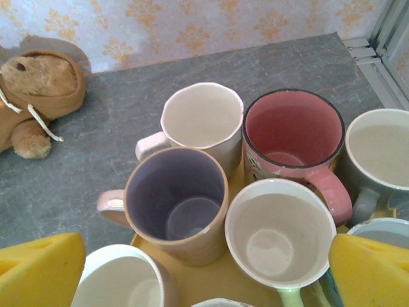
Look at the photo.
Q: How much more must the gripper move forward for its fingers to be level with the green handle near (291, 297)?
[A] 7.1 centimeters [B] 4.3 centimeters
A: [B] 4.3 centimeters
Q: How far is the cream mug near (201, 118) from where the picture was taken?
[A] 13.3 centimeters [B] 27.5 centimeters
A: [B] 27.5 centimeters
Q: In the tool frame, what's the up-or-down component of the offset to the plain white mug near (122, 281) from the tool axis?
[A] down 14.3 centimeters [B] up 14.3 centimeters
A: [A] down 14.3 centimeters
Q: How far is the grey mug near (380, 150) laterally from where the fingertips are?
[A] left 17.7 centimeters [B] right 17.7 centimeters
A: [B] right 17.7 centimeters
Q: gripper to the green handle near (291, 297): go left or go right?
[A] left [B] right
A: [B] right
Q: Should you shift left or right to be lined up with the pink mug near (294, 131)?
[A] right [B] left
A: [A] right
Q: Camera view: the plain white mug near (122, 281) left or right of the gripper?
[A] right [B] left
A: [B] left
